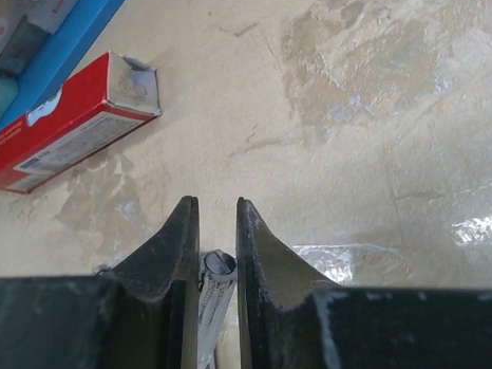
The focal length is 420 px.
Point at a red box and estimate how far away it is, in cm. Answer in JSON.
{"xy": [108, 99], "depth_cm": 25.8}
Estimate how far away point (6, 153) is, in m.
0.33
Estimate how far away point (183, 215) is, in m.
0.13
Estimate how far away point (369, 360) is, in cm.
3.0
